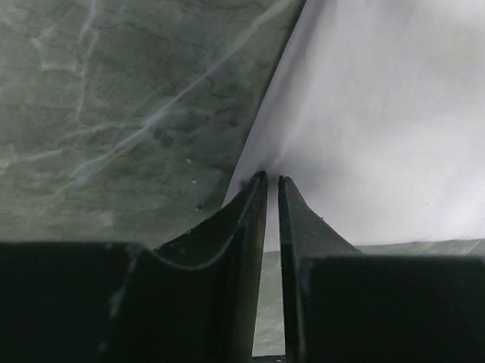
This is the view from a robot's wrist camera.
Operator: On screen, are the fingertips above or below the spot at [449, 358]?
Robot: Above.
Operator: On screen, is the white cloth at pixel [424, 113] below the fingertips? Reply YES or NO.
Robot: NO.
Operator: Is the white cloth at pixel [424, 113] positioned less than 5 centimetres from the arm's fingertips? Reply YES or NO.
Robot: NO.
